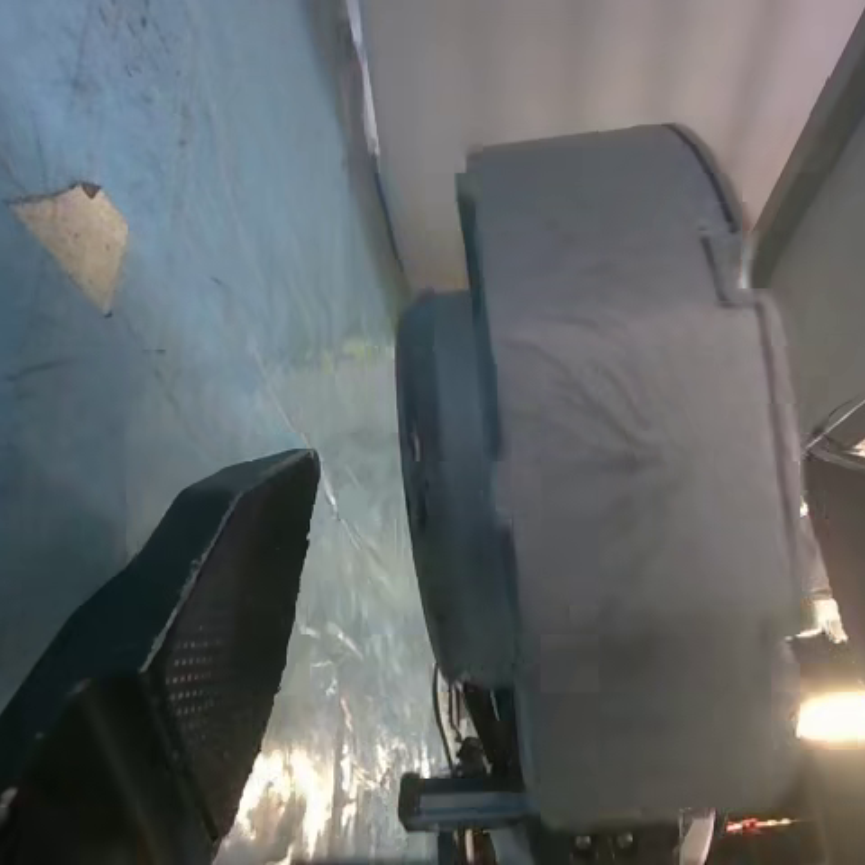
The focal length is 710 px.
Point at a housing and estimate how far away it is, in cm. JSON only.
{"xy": [628, 485], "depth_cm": 6.8}
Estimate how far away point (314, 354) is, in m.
0.341
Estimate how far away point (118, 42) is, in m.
0.151
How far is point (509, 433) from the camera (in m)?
0.069
